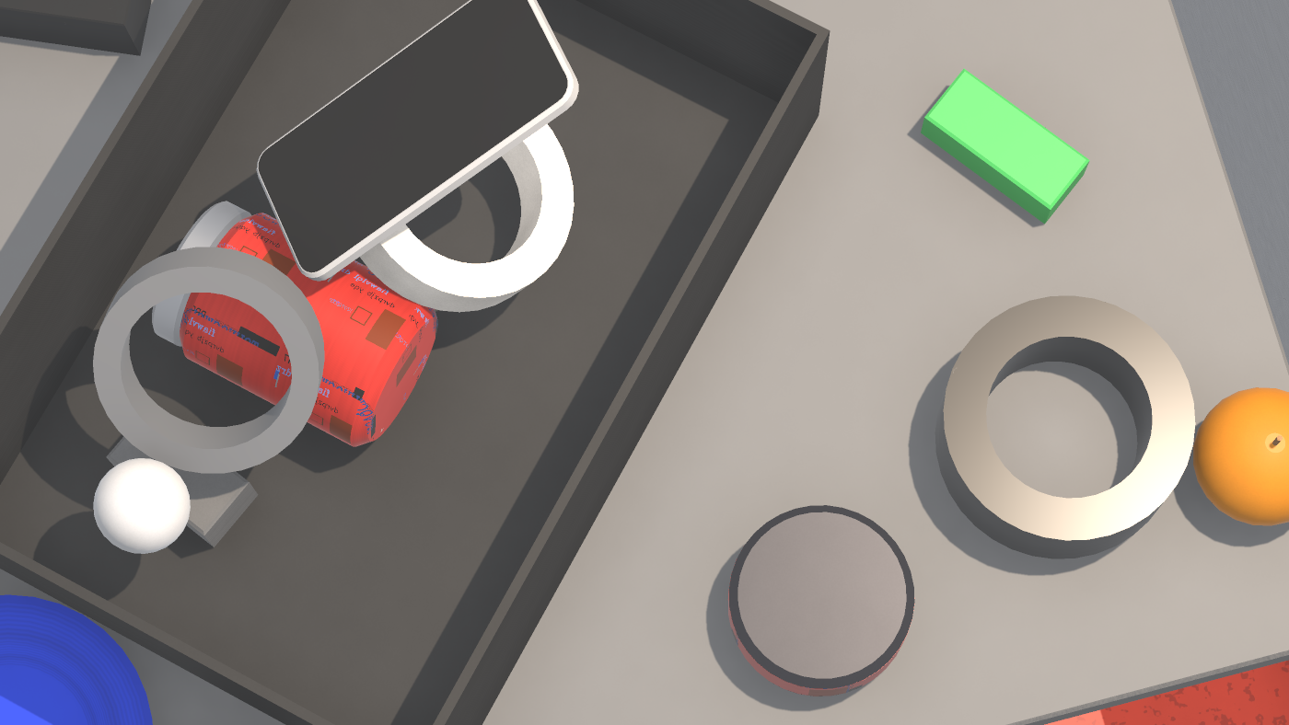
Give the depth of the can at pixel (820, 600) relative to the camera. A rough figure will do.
5 ft
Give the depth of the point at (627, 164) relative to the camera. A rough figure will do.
5 ft
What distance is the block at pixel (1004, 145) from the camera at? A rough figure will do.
5 ft
